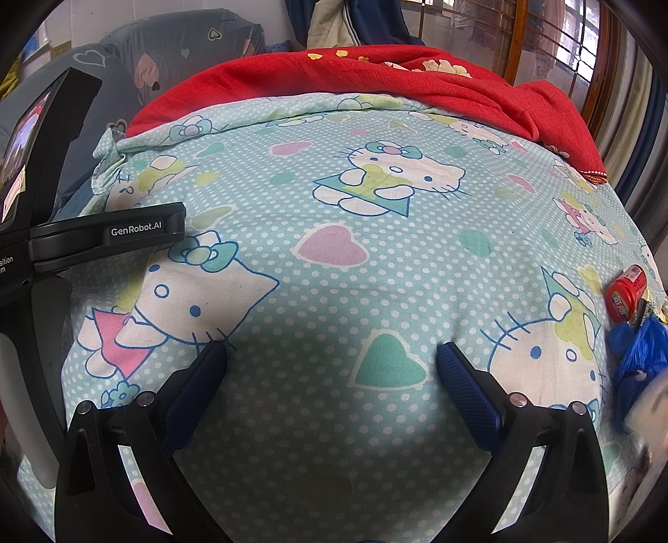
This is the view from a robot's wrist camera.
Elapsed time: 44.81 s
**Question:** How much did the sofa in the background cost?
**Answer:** I can't tell the sofa's price from the photo.

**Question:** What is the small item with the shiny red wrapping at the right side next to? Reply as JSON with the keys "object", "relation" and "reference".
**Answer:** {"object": "small red item", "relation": "next to", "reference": "blue plastic bag"}

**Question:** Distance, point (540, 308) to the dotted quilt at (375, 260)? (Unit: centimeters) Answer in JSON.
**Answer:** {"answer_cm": 10.3}

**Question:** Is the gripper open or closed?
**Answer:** The gripper is open.

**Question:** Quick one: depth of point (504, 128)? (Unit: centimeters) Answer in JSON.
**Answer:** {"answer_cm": 26.8}

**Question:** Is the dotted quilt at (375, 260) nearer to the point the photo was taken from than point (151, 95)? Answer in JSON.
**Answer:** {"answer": true}

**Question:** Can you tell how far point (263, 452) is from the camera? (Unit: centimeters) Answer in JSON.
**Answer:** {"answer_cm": 7.8}

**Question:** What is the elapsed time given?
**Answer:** The elapsed time is 44.81 s.

